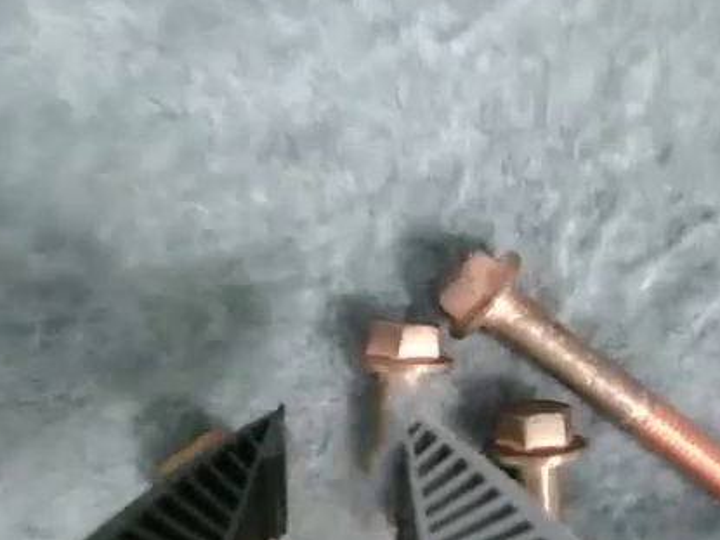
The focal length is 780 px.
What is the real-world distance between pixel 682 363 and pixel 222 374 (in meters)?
0.10

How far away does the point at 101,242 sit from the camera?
16.4 cm

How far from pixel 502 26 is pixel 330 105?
39mm

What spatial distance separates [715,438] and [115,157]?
137 mm

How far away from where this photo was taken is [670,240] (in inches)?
6.49

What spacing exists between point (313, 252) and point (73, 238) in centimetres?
5.0

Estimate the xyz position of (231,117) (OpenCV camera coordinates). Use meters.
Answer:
(-0.027, -0.032, 0.167)

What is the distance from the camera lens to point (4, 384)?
0.528 ft

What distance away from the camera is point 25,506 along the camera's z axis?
0.16 m

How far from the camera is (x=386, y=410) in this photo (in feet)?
0.53

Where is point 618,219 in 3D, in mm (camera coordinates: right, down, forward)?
(53, -10, 165)

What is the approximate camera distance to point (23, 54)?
16.7 cm

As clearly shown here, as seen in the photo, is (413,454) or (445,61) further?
(445,61)

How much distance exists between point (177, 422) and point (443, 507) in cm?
7.9

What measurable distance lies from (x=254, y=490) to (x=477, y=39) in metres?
0.11

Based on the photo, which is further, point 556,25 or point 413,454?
point 556,25

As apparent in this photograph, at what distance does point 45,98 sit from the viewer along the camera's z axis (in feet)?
0.55

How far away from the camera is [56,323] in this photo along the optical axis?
162mm

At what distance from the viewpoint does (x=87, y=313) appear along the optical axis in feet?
0.53

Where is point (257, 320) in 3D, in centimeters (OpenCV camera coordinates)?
(-2.2, 1.1, 16.4)
